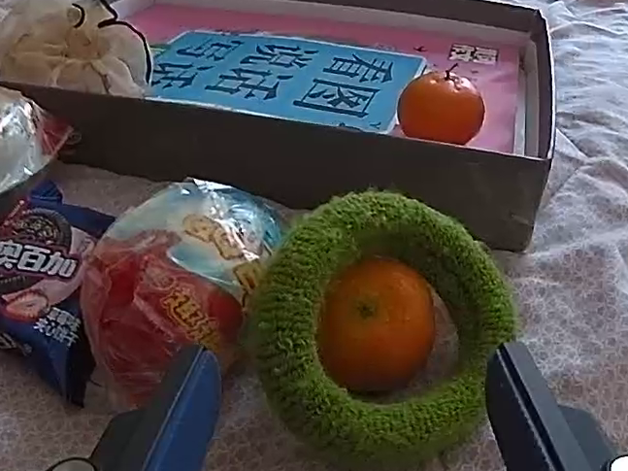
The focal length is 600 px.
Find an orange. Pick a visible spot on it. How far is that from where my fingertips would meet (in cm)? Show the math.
Where the fingertips would meet: at (362, 367), depth ≈ 12.9 cm
Orange: at (441, 104), depth ≈ 24.9 cm
Forward = object depth - fingertip depth = 24.9 - 12.9 = 12.0 cm
Right of the fingertips ≈ 3.4 cm
Down from the fingertips ≈ -7.8 cm
Distance = √(forward² + right² + down²) = √(12.0² + 3.4² + (-7.8)²) = 14.7 cm
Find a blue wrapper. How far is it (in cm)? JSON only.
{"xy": [10, 296], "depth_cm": 16.4}
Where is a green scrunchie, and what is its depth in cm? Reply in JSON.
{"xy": [354, 432], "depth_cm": 13.2}
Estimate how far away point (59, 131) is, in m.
0.228
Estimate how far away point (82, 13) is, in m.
0.278
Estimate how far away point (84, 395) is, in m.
0.157
